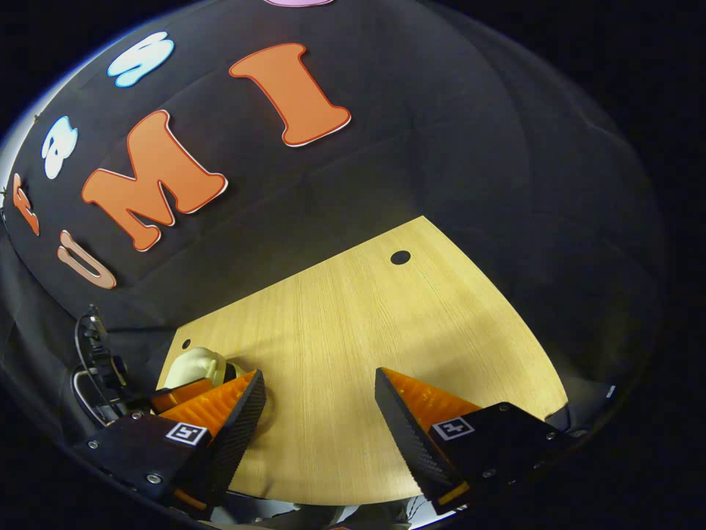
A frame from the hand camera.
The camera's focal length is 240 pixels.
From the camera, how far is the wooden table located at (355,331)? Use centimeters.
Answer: 52.9 centimeters
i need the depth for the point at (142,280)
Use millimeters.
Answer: 548 millimeters
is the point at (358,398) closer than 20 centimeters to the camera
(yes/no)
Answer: no
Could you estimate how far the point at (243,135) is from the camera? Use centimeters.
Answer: 40.6 centimeters
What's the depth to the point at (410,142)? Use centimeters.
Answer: 54.7 centimeters
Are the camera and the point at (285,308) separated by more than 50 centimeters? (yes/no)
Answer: yes
